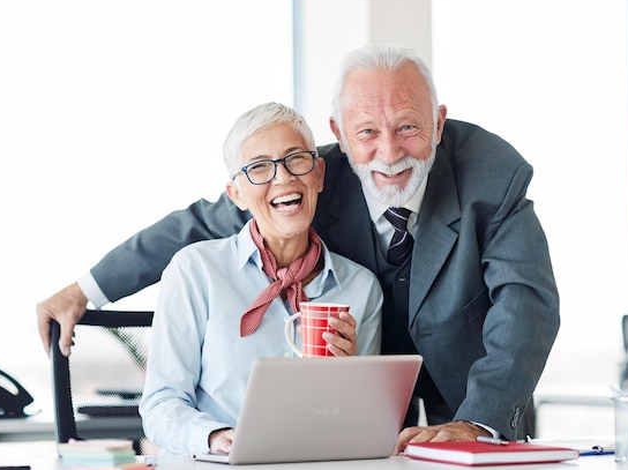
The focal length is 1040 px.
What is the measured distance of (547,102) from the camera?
506cm

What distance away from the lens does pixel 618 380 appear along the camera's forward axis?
521 cm

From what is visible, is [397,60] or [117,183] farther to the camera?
[117,183]

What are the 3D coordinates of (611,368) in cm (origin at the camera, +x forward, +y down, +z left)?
(530, 68, -151)

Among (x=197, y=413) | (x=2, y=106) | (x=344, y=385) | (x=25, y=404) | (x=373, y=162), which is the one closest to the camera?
(x=344, y=385)

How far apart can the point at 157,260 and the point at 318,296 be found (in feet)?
1.66

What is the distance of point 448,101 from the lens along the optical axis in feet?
15.4

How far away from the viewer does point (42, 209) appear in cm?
370

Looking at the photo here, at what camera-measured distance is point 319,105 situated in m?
4.19

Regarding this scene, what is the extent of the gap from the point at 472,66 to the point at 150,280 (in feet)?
8.40

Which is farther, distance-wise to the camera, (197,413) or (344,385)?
(197,413)

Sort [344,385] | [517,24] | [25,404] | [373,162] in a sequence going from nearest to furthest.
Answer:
[344,385] → [373,162] → [25,404] → [517,24]

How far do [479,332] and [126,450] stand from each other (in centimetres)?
124

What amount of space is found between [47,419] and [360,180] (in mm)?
1107

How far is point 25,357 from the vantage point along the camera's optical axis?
3.62 m

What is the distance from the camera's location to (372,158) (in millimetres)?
2438

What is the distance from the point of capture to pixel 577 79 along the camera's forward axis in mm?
5212

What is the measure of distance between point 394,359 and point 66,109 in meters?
2.48

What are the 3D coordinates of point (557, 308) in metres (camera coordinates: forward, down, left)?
(2.41, 0.17, -0.56)

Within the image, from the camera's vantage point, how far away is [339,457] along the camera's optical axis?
1669 mm

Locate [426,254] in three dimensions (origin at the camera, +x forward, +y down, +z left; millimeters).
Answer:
(2455, 46, -265)

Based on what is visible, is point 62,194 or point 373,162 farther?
point 62,194

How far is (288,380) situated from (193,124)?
8.66 ft
